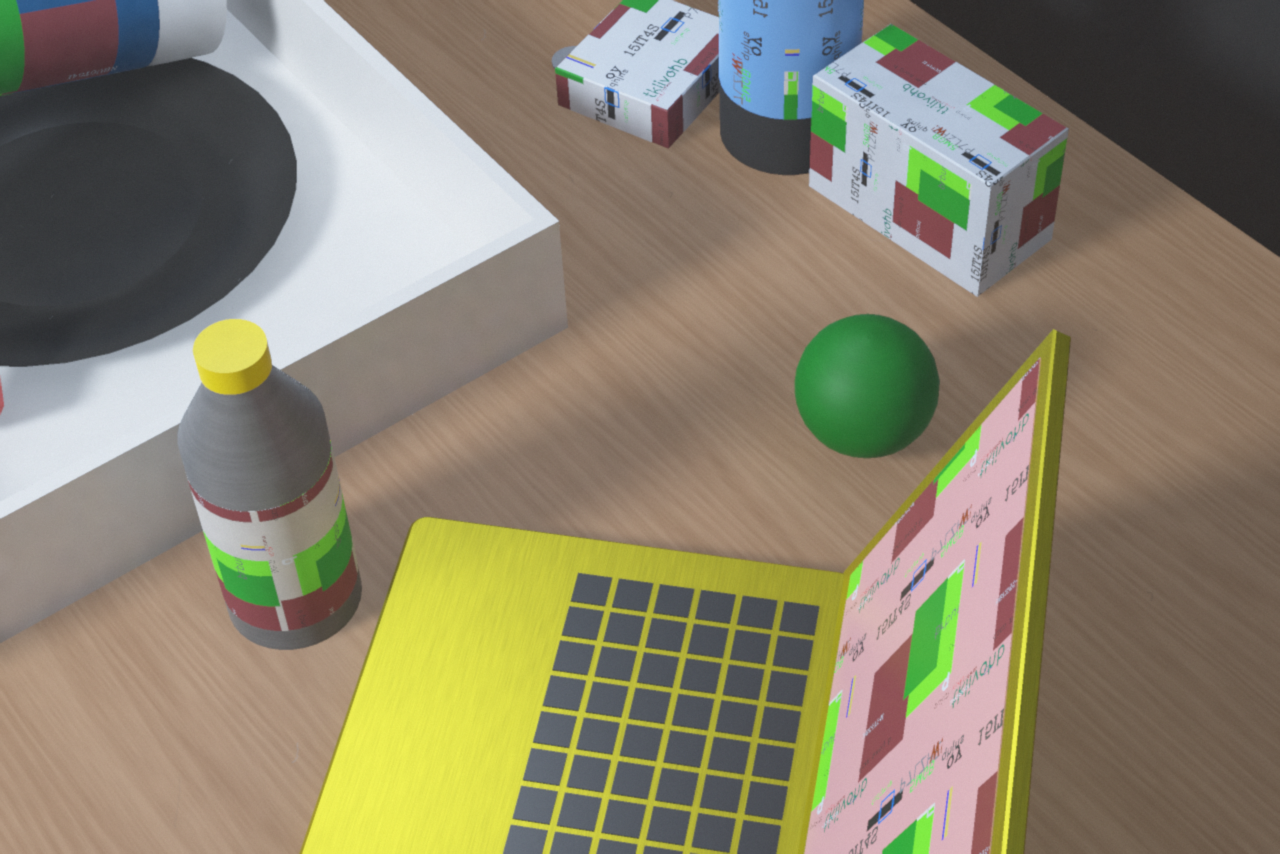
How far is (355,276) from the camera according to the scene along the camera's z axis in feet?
3.69

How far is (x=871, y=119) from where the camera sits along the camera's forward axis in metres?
1.09

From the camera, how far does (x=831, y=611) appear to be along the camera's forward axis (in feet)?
3.16

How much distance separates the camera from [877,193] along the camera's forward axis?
3.670ft

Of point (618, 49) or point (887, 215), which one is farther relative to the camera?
point (618, 49)

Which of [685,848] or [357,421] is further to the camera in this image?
[357,421]

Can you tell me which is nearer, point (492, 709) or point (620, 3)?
point (492, 709)

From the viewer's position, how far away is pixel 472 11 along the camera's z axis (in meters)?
1.27

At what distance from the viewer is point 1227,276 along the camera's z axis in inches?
43.62

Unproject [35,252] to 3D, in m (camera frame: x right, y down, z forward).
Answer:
(-0.321, -0.093, 1.139)

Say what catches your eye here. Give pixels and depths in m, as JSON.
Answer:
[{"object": "ball", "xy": [867, 386], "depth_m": 0.986}]

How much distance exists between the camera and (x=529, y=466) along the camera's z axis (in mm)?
1040

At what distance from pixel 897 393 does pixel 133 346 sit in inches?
15.49

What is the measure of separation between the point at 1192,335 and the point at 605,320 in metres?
0.30

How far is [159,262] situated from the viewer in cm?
113.1

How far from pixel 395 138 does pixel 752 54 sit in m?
0.20

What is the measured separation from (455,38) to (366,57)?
13.5cm

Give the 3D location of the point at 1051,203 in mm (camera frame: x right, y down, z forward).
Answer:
(212, -115, 1104)
